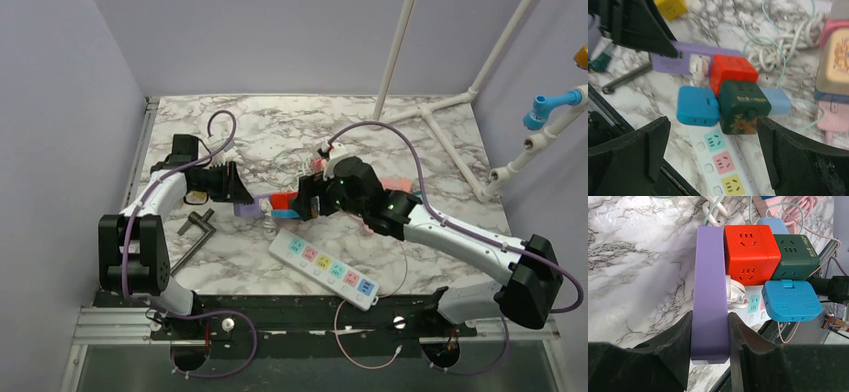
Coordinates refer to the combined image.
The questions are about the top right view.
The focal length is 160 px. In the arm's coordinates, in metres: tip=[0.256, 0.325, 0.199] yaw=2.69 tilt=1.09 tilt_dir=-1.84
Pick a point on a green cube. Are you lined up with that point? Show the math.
Green cube: at (742, 106)
Spot straight below the gripper: (728, 122)
Gap right in the image: about 0.020 m
Gap up in the image: about 0.018 m
Image right, in the arm's axes = (cos(yaw), sin(yaw)) = (cos(2.69), sin(2.69)) = (-0.900, 0.436)
Image up, in the arm's axes = (-sin(yaw), cos(yaw)) = (-0.436, -0.900)
Move = gap right * image right + gap up * image up = 0.020 * (-0.900, 0.436) + 0.018 * (-0.436, -0.900) = (-0.026, -0.007) m
Goal = tip + move = (0.256, 0.325) + (-0.026, -0.007) = (0.230, 0.318) m
Distance to move = sqrt((-0.026)^2 + (-0.007)^2) = 0.027 m
Lined up (within 0.02 m)? 0.027 >= 0.02, so no
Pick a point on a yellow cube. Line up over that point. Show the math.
Yellow cube: at (672, 7)
Spot straight below the gripper: (728, 122)
Gap right in the image: about -0.156 m
Gap up in the image: about 0.276 m
Image right, in the arm's axes = (cos(yaw), sin(yaw)) = (cos(2.69), sin(2.69)) = (-0.900, 0.436)
Image up, in the arm's axes = (-sin(yaw), cos(yaw)) = (-0.436, -0.900)
Move = gap right * image right + gap up * image up = -0.156 * (-0.900, 0.436) + 0.276 * (-0.436, -0.900) = (0.020, -0.316) m
Goal = tip + move = (0.256, 0.325) + (0.020, -0.316) = (0.276, 0.009) m
Distance to move = sqrt(0.020^2 + (-0.316)^2) = 0.317 m
Lined up already (within 0.02 m)? 0.317 >= 0.02, so no
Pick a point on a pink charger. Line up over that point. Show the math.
Pink charger: at (833, 116)
Spot straight below the gripper: (728, 122)
Gap right in the image: about 0.142 m
Gap up in the image: about 0.009 m
Image right, in the arm's axes = (cos(yaw), sin(yaw)) = (cos(2.69), sin(2.69)) = (-0.900, 0.436)
Image up, in the arm's axes = (-sin(yaw), cos(yaw)) = (-0.436, -0.900)
Move = gap right * image right + gap up * image up = 0.142 * (-0.900, 0.436) + 0.009 * (-0.436, -0.900) = (-0.132, 0.054) m
Goal = tip + move = (0.256, 0.325) + (-0.132, 0.054) = (0.124, 0.379) m
Distance to move = sqrt((-0.132)^2 + 0.054^2) = 0.143 m
Lined up already (within 0.02 m)? 0.143 >= 0.02, so no
